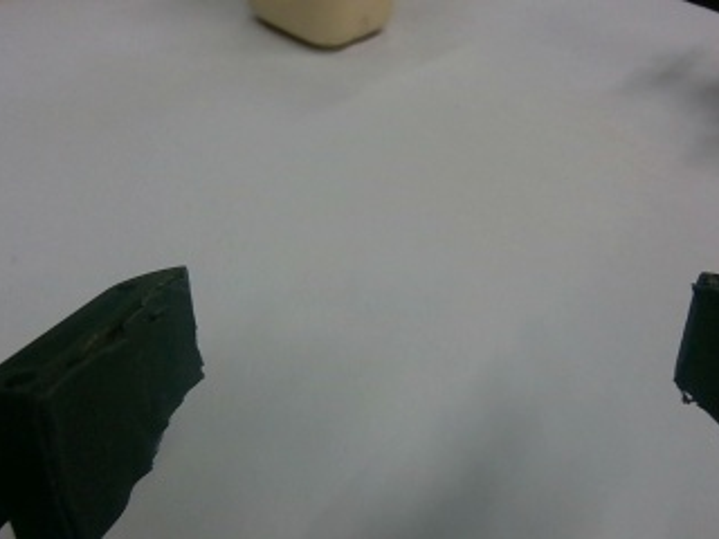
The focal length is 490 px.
For pixel (317, 99) and pixel (55, 230), how much farther from the camera is the first (cm)? A rough figure will do. Number only. Answer: 9
Distance, pixel (299, 81) to pixel (369, 266) (cm)? A rough figure will do. Number only. Answer: 15
Does pixel (158, 353) sit beyond the 10 centimetres mark from the camera? (Y/N) Answer: N
How far from the camera would you say pixel (299, 81) is (cm)? A rough figure will do. Number only. Answer: 30
How far off is pixel (221, 41) from pixel (542, 68) (cm)? A rough figure will do. Number only. Answer: 23
depth check: pixel (369, 266) beyond pixel (221, 41)? (Y/N) Answer: N
How far away does pixel (542, 68) sit from the point where this was shot (cm)? A rough figure will do. Number only. Answer: 35
